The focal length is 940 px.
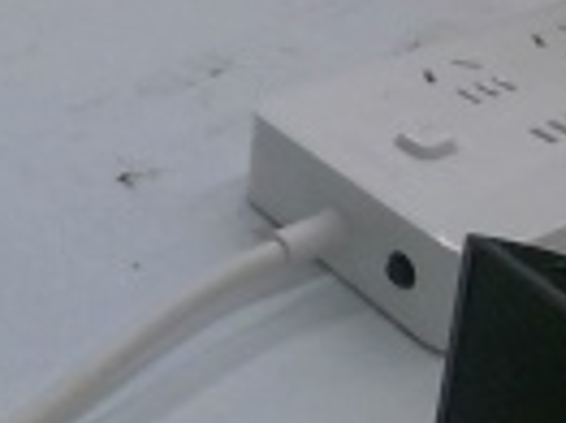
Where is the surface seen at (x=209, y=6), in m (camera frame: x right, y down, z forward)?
(-0.032, -0.084, 0.398)

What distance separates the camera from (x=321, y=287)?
25.2 centimetres

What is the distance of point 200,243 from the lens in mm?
264

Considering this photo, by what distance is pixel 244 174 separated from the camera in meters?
0.29

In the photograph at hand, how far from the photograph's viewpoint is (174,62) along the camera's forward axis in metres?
0.35

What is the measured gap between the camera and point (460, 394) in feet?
0.40

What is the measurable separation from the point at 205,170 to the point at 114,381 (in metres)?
0.10

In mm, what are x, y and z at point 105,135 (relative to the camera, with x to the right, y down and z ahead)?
(-59, -25, 310)

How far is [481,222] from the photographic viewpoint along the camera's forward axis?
0.23m

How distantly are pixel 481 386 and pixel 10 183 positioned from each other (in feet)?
0.67

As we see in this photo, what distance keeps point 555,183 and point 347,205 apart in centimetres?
4.8

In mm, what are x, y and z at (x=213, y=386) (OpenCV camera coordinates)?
(-16, 41, 219)

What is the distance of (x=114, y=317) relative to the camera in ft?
0.78

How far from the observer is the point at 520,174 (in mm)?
245

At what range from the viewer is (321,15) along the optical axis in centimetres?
39.2
